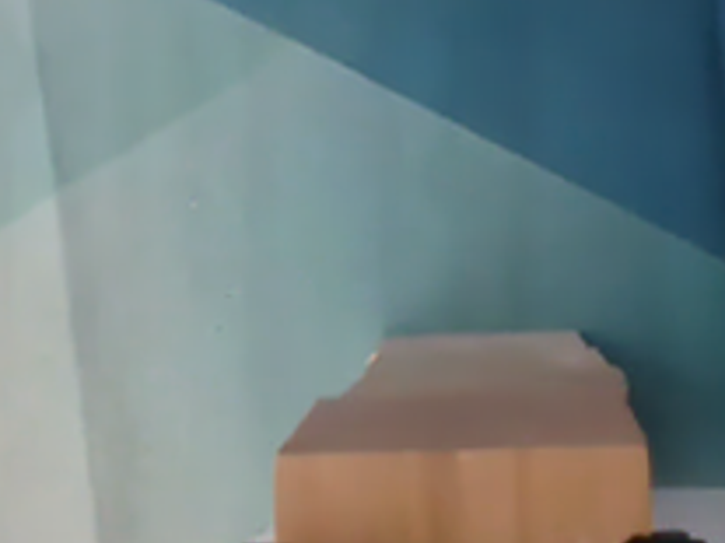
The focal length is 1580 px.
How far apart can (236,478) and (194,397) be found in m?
0.027

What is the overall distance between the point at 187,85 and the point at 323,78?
1.64 inches

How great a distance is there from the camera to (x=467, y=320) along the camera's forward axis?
1.572ft

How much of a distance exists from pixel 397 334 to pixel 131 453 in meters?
0.087

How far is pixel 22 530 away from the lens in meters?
0.492

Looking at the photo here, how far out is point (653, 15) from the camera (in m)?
0.471

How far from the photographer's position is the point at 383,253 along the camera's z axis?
48.1 centimetres

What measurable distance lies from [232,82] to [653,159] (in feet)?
0.427

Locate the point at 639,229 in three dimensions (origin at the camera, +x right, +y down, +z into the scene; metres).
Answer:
(0.084, -0.012, 0.474)

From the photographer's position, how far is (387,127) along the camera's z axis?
480 mm

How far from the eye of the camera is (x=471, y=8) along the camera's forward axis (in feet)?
1.562

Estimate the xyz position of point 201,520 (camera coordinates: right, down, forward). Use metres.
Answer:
(-0.047, 0.074, 0.488)

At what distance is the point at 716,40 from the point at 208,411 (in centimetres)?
19.0

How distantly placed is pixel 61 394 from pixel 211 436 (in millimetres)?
47

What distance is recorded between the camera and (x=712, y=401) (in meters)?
0.473

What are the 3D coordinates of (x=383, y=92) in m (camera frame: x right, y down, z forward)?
(0.006, -0.054, 0.479)

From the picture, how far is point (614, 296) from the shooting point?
1.558 feet

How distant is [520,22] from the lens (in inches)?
18.69
